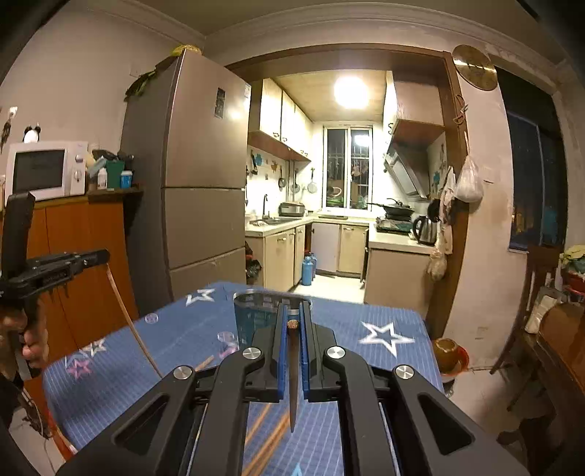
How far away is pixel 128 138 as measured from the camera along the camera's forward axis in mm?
923

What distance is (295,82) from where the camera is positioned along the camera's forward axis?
1.909m

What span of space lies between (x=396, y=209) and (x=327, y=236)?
1236mm

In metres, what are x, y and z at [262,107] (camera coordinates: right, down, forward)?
(-0.262, -1.283, 1.741)

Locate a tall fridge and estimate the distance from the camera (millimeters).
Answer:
(205,175), 976 millimeters

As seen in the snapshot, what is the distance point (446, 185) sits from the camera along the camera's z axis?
42.49 inches

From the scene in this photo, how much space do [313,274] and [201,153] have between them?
2.242 m

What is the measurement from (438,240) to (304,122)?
2503mm

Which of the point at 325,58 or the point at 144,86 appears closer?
the point at 144,86

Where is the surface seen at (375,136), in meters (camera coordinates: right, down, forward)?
(1.283, -1.730, 2.978)

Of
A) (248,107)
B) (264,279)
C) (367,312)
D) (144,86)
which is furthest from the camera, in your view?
(264,279)

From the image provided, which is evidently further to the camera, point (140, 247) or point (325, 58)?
point (325, 58)

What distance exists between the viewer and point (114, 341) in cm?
40.7

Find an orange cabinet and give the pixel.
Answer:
(87, 234)

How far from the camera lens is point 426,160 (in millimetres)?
1738

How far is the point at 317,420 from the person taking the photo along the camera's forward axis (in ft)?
0.923

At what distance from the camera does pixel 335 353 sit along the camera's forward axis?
78mm

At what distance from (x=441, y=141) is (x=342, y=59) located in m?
0.957

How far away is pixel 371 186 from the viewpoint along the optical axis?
10.648 feet
